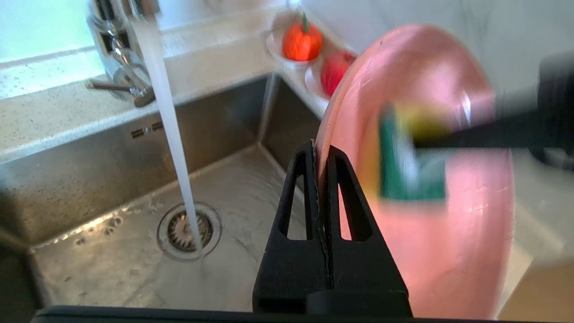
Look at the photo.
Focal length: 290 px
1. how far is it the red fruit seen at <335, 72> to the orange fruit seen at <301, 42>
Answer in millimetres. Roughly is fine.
97 millimetres.
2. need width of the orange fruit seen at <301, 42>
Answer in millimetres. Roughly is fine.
76 millimetres.
